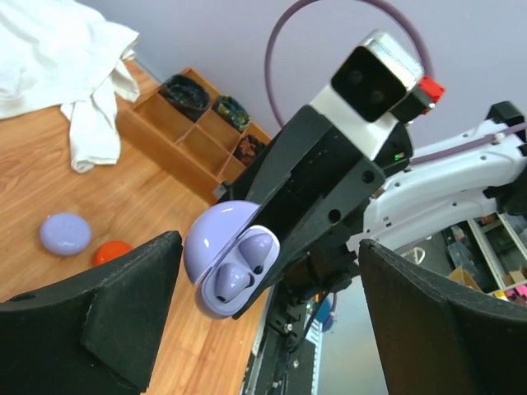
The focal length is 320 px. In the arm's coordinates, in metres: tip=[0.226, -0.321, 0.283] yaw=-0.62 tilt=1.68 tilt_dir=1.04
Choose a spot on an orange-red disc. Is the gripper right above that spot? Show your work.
Orange-red disc: pixel (114, 248)
Going straight down, the gripper lands at: (266, 241)
Gap right in the picture ≈ -0.032 m
Gap up in the picture ≈ 0.137 m, after correcting for the viewing angle (in raw pixels, the point is below the landing spot)
Picture right, in the arm's axes = (cos(yaw), sin(yaw)) = (cos(-0.62), sin(-0.62)) = (0.814, -0.581)
Picture up, in the arm's axes = (-sin(yaw), cos(yaw)) = (0.581, 0.814)
Move = gap right × picture right + gap up × picture up = -0.032 × (0.814, -0.581) + 0.137 × (0.581, 0.814) = (0.054, 0.130) m
New position = tip + move = (0.226, -0.321) + (0.054, 0.130) = (0.280, -0.191) m
Distance to move = √(0.054² + 0.130²) = 0.141 m
Lined up (within 0.02 m)? 0.141 ≥ 0.02, so no
